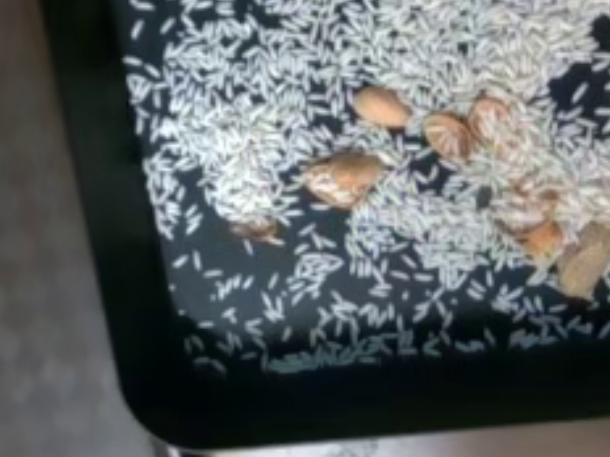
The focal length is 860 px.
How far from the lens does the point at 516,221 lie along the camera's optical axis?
28.8cm

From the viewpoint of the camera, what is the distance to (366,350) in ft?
1.000

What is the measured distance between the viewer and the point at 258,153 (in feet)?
0.958

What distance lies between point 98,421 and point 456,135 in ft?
0.558

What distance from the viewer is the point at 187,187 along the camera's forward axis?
0.977 feet

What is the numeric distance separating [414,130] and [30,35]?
13.7 centimetres

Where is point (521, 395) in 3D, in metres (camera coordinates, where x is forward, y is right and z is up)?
(0.284, 0.070, -0.054)

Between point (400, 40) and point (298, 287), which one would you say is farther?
point (298, 287)

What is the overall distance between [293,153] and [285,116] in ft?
0.042

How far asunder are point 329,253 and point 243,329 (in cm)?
4.3

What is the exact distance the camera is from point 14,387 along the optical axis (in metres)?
0.324

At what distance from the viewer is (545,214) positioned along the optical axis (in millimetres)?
286

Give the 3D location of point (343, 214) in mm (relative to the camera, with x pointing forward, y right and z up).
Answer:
(294, 12, 5)

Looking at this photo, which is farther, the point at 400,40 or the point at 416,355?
the point at 416,355

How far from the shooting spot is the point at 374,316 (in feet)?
0.988

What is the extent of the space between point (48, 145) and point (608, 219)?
0.193 meters

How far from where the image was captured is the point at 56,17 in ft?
0.907

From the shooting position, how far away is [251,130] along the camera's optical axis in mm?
291

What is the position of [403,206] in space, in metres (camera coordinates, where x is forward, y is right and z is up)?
(0.290, 0.033, 0.008)
